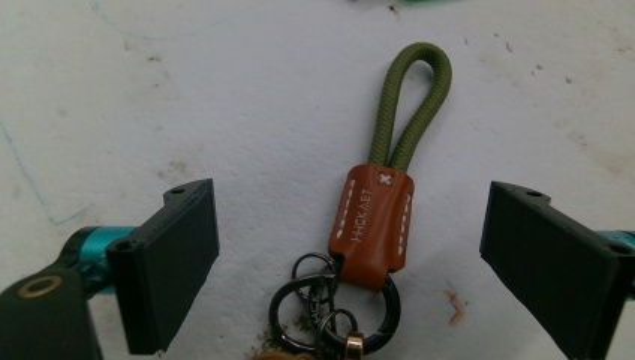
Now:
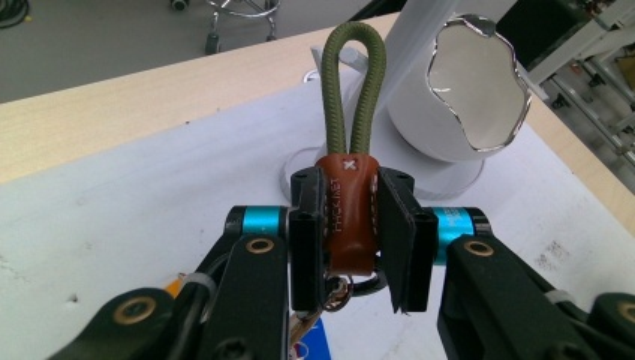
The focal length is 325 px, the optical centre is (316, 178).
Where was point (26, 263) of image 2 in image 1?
out of view
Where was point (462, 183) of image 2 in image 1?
out of view
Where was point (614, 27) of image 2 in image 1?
out of view
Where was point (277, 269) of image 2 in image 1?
on the gripper
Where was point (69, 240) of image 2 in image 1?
out of view
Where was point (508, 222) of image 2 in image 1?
out of view
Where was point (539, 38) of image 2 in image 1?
out of view
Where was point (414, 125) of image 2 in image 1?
out of view
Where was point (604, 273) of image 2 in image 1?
out of view
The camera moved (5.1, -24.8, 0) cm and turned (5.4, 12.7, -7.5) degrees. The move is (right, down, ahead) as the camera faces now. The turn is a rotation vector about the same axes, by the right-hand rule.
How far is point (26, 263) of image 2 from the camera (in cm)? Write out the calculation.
Same point in image 1: out of view, so can't triangulate
Depth ≈ 19.4 cm
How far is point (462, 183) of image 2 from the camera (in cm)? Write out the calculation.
Same point in image 1: out of view, so can't triangulate
Depth ≈ 32.7 cm
